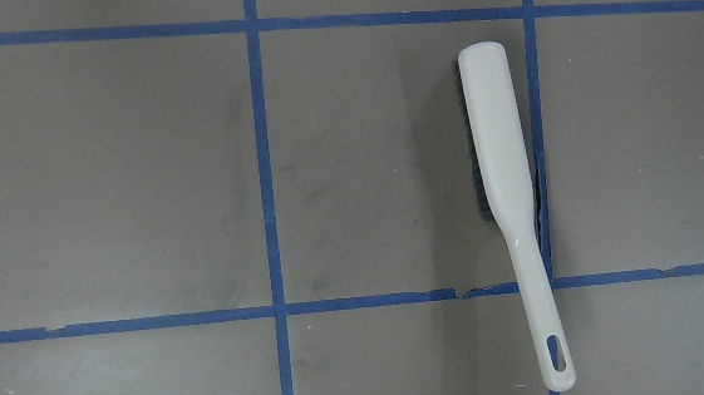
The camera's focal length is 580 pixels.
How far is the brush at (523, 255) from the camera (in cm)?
44.7
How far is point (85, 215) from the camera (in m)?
0.473
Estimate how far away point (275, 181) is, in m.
0.489
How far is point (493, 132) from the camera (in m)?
0.453
